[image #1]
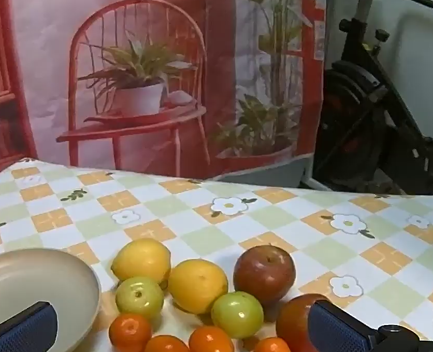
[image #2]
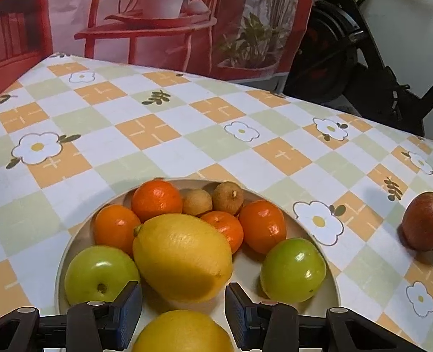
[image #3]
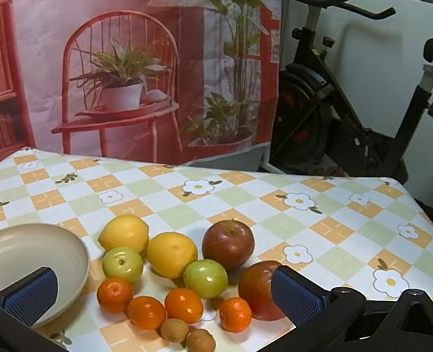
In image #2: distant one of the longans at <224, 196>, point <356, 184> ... Point <356, 184>
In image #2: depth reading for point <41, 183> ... 26 centimeters
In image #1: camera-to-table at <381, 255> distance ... 47 centimeters
